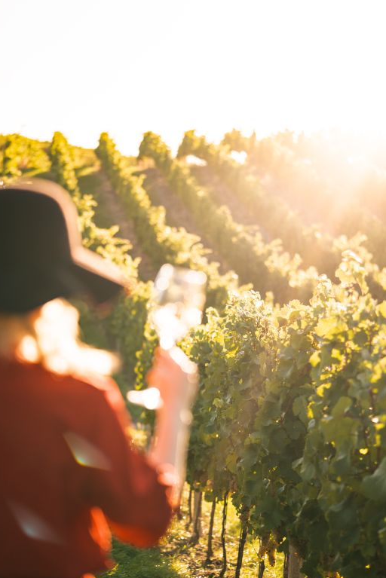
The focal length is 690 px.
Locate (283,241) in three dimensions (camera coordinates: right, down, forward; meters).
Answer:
(4.57, -2.41, 35.10)

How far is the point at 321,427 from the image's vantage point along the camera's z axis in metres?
3.16

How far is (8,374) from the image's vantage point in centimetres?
147

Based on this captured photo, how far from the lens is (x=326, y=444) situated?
3.64 meters

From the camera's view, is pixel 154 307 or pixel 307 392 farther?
pixel 307 392

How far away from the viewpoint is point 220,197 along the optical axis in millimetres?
47963

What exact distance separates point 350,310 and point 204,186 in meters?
47.8

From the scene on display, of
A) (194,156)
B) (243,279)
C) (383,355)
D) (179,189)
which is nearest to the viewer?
(383,355)

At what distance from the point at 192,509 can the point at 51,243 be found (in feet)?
29.7

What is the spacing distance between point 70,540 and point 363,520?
6.13ft

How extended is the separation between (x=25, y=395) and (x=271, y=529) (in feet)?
11.8

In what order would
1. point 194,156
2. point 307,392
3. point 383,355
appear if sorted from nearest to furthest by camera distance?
point 383,355, point 307,392, point 194,156

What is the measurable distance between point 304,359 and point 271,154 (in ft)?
174

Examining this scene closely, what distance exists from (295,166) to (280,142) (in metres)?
15.2

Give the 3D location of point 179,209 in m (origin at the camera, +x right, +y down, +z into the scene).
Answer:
(-0.86, -5.22, 45.40)

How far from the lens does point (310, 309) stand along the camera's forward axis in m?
4.54

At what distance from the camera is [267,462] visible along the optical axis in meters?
4.77

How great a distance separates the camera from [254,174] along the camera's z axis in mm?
53300

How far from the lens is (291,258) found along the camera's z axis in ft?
105

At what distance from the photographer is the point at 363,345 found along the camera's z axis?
351 cm

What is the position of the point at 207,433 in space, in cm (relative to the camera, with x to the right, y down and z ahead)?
(14, 135, 645)

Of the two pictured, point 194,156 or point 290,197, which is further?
point 194,156

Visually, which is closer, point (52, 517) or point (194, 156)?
point (52, 517)
